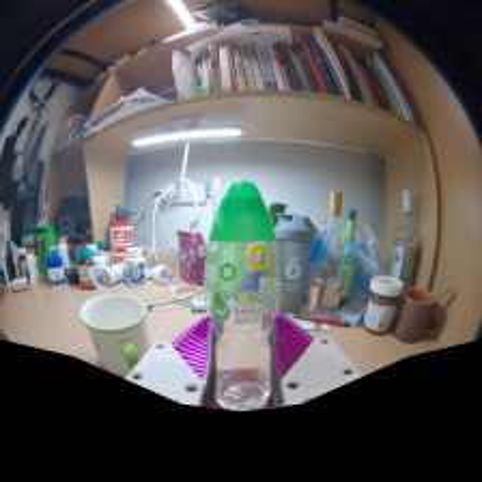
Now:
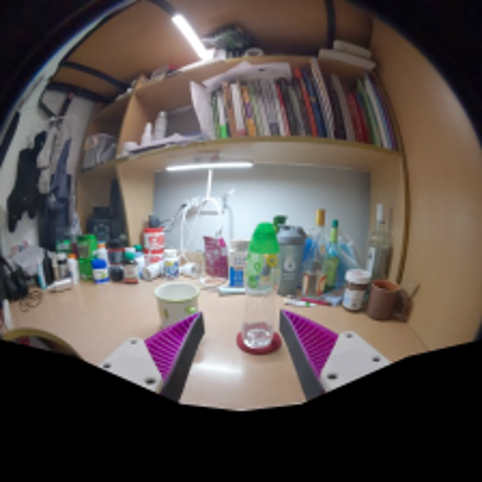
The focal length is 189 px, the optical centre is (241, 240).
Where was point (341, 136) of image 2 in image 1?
[357, 99]
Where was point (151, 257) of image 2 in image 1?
[116, 256]
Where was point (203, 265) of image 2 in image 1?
[177, 269]
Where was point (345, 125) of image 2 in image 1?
[360, 88]
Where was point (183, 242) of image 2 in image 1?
[155, 238]
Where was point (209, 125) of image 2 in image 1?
[189, 90]
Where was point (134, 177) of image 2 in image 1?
[102, 160]
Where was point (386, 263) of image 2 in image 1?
[413, 267]
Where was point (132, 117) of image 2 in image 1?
[108, 94]
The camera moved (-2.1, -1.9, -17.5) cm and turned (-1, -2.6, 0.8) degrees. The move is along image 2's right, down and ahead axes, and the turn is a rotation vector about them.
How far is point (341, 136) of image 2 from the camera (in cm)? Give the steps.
In image 1: (357, 99)
Lens distortion: too large to triangulate
Depth by eye ≈ 40.5 cm
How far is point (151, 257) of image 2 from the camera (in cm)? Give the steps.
In image 1: (116, 256)
Lens distortion: too large to triangulate
Depth by eye ≈ 72.5 cm
